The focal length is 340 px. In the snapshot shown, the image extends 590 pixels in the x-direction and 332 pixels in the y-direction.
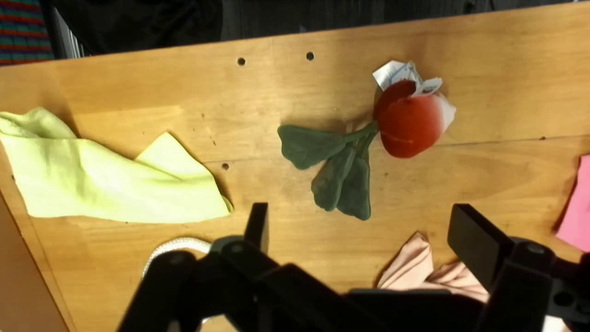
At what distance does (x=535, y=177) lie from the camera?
1.340ft

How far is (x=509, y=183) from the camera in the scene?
16.26 inches

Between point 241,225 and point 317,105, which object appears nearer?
point 317,105

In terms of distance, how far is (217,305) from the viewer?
115 millimetres

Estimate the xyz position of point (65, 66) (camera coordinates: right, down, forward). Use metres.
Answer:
(-0.282, -0.124, 0.412)

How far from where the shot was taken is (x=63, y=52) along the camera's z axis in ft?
4.055

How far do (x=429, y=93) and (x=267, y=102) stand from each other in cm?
18.2

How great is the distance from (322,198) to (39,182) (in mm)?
321

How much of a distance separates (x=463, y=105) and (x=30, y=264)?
633 mm

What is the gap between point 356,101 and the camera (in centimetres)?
39.7

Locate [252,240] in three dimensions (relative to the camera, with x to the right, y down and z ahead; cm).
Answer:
(-1.6, 2.6, 12.4)

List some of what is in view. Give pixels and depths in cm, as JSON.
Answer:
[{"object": "red ball", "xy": [410, 124], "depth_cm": 32.7}, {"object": "yellow-green cloth", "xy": [115, 184], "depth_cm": 42.5}]

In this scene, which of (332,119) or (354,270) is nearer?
(332,119)

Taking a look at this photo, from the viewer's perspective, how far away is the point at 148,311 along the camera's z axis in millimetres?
85

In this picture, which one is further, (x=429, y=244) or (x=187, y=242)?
(x=187, y=242)

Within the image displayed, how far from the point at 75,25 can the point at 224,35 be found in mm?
552

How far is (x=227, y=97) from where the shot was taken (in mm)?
408

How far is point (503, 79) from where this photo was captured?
375 mm
